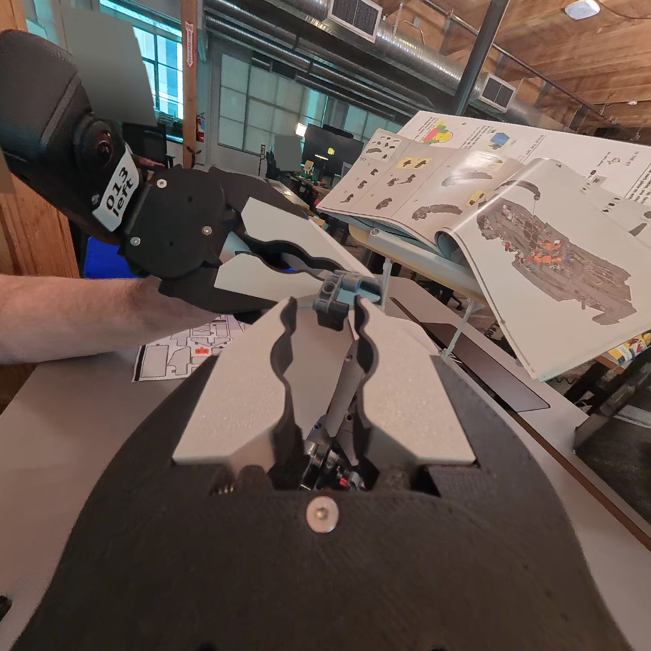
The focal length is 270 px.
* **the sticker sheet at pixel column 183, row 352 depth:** 0.35 meters
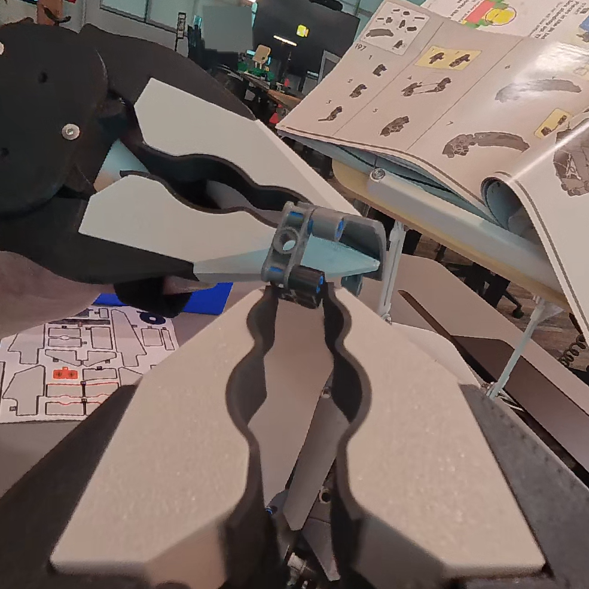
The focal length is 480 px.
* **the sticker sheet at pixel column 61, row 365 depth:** 0.36 meters
